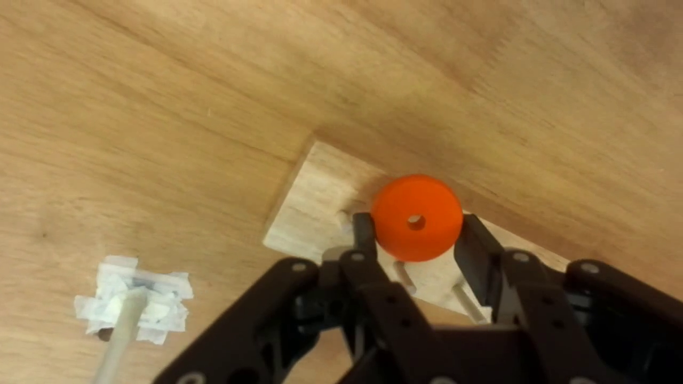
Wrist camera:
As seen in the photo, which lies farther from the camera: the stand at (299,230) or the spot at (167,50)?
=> The stand at (299,230).
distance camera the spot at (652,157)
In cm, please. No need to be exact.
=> 22 cm.
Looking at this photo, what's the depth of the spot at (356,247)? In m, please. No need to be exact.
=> 0.13 m.
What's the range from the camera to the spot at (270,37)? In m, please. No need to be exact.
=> 0.15 m.
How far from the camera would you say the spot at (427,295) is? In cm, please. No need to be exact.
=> 22 cm.
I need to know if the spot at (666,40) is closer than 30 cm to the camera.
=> Yep.
